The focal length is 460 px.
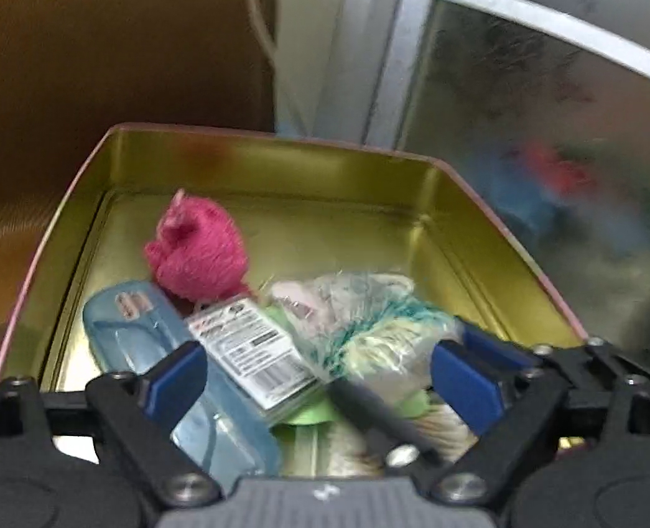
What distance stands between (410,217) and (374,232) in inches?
1.96

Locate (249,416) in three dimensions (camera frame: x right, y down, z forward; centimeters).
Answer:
(-3.5, 7.1, 20.4)

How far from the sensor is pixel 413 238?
43.3 cm

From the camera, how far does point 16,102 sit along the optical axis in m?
0.28

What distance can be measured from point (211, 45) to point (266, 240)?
18.5 cm

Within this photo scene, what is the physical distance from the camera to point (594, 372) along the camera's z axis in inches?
5.76

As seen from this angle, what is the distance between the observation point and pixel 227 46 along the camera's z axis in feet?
1.27

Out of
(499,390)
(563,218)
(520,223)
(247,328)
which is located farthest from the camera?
(520,223)

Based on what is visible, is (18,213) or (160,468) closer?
(160,468)

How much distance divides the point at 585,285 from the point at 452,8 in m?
0.34

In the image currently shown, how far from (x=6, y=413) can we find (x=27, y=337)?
0.416 feet

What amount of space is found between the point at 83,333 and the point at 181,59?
0.25 m

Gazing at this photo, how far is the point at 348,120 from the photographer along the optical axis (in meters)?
0.56

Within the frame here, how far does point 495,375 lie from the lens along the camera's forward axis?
4.36 inches

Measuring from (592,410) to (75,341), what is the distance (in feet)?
0.86

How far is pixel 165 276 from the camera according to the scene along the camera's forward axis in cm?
27.4

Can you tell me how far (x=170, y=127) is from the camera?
35.6cm

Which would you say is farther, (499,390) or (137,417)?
(499,390)

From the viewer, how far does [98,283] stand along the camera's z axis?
290 mm

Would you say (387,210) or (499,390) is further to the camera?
(387,210)

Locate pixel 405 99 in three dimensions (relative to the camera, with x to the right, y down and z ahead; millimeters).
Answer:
(96, -195, 521)

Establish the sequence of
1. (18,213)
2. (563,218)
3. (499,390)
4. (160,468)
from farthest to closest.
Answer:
(563,218)
(18,213)
(499,390)
(160,468)

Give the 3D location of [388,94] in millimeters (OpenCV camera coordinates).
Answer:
(77, -205, 532)
